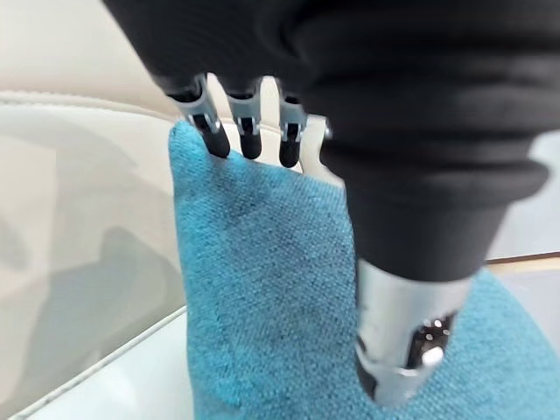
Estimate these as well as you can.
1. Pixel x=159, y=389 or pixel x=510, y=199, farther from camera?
Pixel x=159, y=389 lies farther out.
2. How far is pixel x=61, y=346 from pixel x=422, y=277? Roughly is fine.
They're about 8 inches apart.
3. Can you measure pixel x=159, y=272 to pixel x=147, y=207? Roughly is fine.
My estimate is 2 inches.
